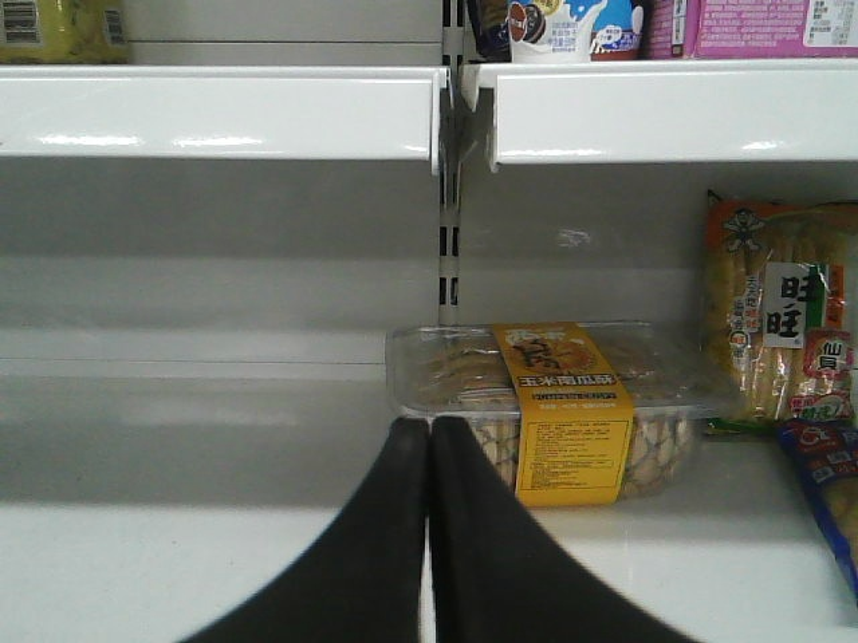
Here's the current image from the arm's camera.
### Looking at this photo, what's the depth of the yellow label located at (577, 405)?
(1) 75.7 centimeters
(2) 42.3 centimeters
(2)

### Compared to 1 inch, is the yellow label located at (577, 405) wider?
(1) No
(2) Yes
(2)

